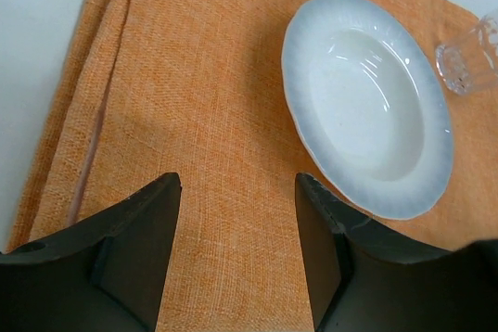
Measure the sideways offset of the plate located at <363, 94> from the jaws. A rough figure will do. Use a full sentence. The left-right offset of the plate located at <363, 94> with respect to the end effector is 10 cm to the right.
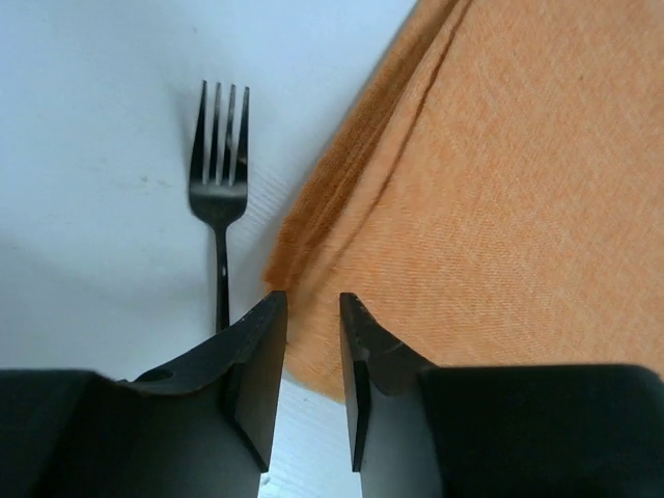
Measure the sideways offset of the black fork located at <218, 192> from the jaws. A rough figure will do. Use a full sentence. The left-right offset of the black fork located at <218, 192> with respect to the end effector is 5 cm to the left.
